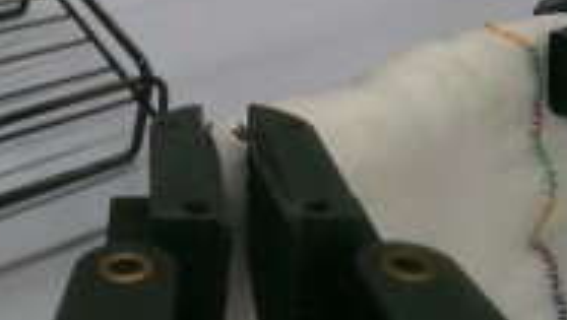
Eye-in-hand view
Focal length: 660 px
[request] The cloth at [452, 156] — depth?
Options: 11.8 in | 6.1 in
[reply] 6.1 in
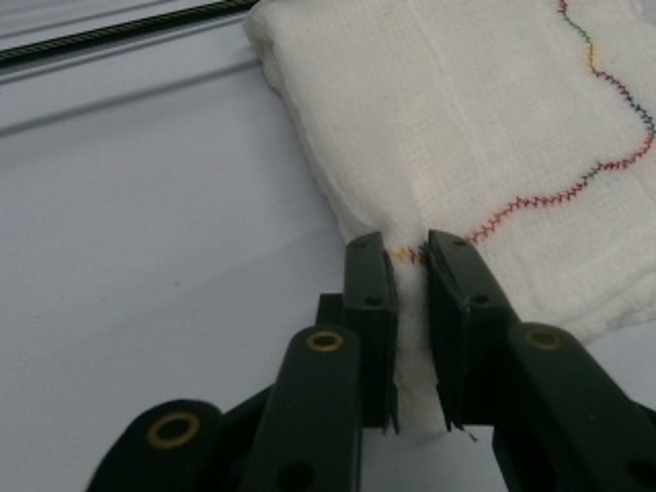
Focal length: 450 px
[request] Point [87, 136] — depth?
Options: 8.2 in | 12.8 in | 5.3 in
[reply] 5.3 in
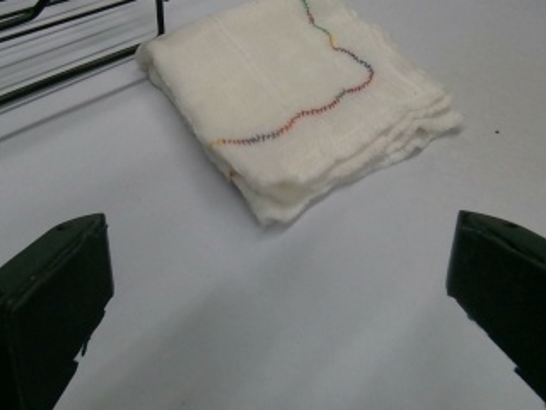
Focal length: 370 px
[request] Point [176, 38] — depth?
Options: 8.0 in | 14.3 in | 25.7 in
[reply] 8.0 in
